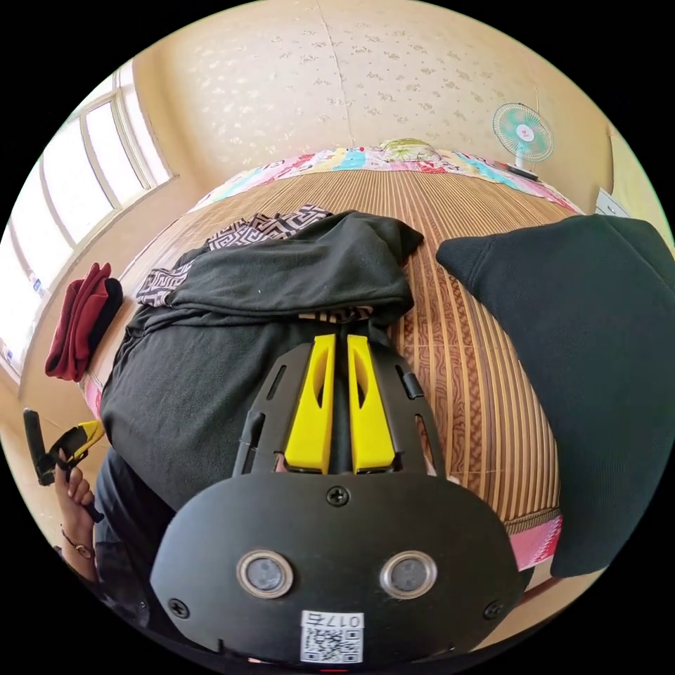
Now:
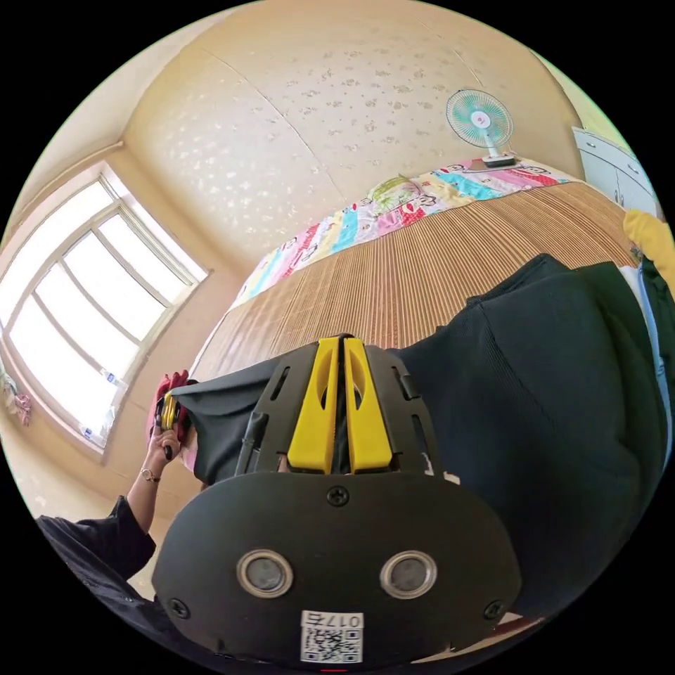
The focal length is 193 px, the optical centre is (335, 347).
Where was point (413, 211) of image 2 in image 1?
[433, 166]
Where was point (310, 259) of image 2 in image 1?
[302, 172]
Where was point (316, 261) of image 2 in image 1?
[310, 173]
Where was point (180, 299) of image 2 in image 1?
[131, 201]
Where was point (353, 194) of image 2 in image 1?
[364, 138]
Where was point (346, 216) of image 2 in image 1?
[350, 153]
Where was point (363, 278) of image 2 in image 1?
[377, 190]
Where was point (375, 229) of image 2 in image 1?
[387, 166]
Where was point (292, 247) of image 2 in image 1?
[277, 166]
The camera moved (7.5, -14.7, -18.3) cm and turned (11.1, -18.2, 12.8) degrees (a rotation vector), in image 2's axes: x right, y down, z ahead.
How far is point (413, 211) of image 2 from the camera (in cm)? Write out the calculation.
Same point in image 1: (433, 166)
Lens distortion: too large to triangulate
Depth by eye: about 81.7 cm
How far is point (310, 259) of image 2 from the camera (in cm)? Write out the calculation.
Same point in image 1: (302, 172)
Lens distortion: too large to triangulate
Depth by eye: about 110.1 cm
